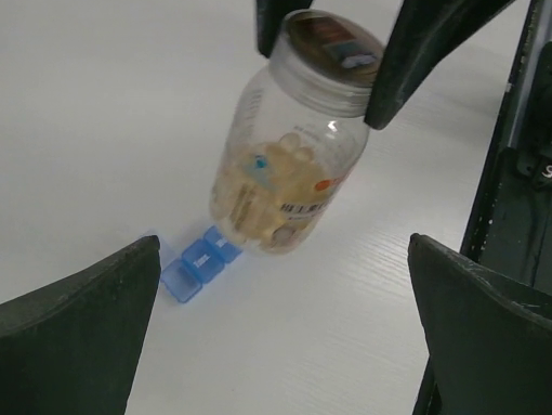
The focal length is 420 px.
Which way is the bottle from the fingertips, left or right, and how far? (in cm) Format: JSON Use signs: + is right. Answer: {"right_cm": 0.5}
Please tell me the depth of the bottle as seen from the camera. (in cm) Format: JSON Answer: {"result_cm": 14.3}
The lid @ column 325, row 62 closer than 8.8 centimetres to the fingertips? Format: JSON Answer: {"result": true}
